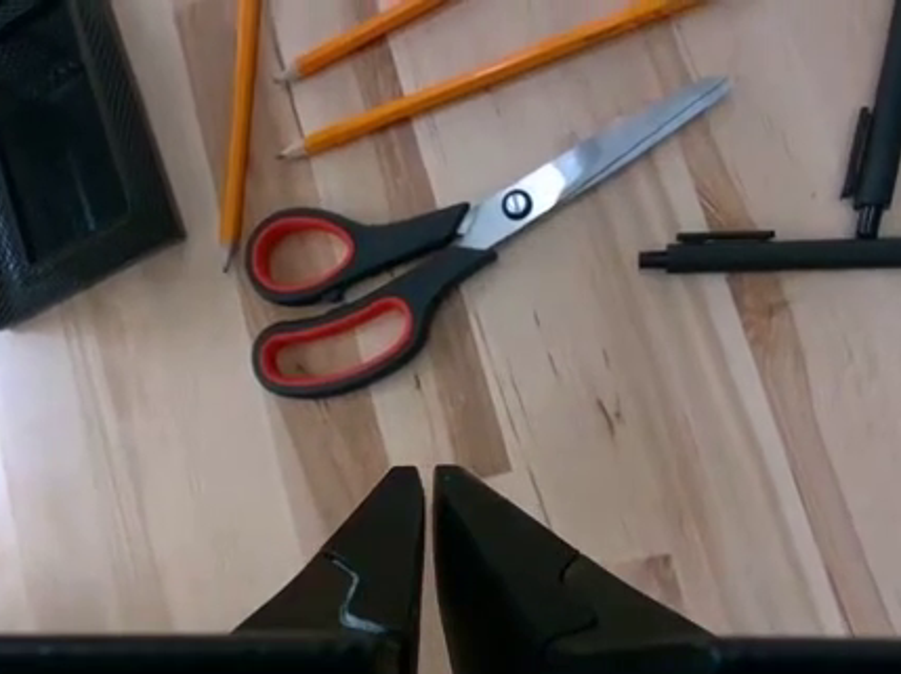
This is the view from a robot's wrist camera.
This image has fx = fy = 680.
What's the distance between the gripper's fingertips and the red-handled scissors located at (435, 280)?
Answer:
15.0 centimeters
